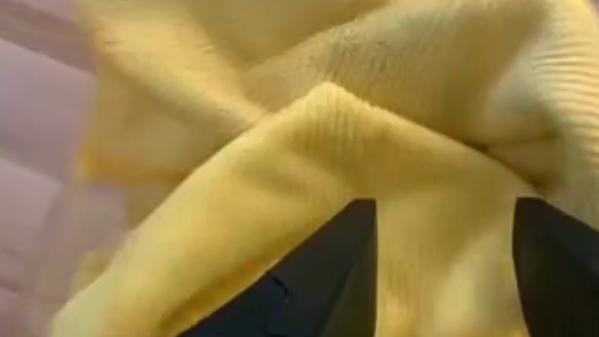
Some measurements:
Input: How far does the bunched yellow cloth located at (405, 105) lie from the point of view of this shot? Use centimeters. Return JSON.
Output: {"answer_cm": 14.6}
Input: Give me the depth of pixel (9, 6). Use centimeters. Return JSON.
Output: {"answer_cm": 25.2}
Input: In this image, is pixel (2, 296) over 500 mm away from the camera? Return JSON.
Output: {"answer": false}
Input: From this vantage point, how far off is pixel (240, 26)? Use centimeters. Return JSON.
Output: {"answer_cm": 16.5}
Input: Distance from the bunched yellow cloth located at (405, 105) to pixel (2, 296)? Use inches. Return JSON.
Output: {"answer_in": 7.5}
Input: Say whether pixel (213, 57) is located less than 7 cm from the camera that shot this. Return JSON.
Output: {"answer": false}
